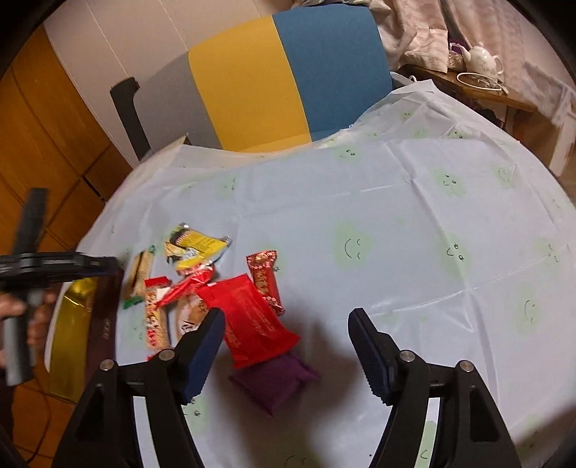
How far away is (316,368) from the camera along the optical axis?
0.18 metres

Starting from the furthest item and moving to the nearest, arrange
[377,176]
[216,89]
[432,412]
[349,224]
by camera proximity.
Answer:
[216,89], [377,176], [349,224], [432,412]

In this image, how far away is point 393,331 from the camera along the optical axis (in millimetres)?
179

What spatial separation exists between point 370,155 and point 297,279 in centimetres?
24.2

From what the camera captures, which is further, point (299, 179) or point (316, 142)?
point (316, 142)

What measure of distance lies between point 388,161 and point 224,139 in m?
0.76

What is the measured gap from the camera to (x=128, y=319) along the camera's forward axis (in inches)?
10.93

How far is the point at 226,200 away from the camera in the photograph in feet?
1.18

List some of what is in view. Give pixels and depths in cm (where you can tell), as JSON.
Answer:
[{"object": "yellow pack", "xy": [198, 248], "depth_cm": 27.5}, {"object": "pale blue tablecloth", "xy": [396, 216], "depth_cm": 24.7}, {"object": "white teapot", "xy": [484, 59]}, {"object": "small red bar", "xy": [266, 281], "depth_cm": 23.7}, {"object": "large red pack", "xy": [252, 320], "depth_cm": 19.9}, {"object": "purple pack", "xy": [277, 382], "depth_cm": 16.5}]

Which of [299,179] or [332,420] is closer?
[332,420]

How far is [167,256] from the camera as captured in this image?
293mm

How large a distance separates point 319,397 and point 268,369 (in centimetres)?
5.4

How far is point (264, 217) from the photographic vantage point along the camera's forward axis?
1.018ft

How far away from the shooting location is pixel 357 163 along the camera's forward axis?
32.0 centimetres

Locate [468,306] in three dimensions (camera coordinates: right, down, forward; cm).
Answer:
(18.4, 5.6, 16.0)

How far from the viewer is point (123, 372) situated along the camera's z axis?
6.0 centimetres

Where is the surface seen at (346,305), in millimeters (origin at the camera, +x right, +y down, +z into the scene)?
(60, 54, 208)

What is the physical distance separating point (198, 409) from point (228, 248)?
21.1 centimetres
